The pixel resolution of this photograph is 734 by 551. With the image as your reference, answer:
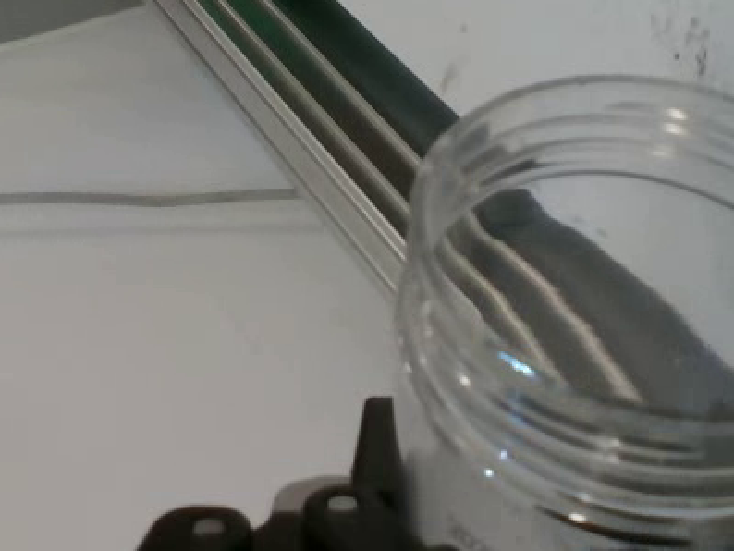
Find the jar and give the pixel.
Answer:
(651, 365)

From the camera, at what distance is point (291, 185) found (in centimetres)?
79.4

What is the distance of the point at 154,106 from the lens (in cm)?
85.9

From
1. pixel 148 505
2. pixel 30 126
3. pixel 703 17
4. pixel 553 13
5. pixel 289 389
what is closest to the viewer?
pixel 703 17

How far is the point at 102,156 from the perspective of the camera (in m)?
0.818

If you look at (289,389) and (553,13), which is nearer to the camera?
(553,13)

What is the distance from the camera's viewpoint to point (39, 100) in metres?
0.857

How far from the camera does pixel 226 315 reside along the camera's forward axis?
0.718 meters

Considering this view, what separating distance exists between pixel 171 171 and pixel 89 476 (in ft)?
0.852

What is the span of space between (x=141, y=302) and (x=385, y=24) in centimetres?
27.1

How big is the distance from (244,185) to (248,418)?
0.668 ft

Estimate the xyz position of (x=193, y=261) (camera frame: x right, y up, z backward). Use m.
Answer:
(-0.117, 0.009, -0.751)

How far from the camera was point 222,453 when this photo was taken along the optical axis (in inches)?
25.42

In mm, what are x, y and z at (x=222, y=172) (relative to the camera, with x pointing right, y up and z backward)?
(-105, 75, -810)

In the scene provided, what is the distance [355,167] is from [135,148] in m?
0.215

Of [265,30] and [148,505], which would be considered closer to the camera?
[148,505]

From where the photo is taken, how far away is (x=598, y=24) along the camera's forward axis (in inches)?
16.28

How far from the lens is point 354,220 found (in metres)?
0.694
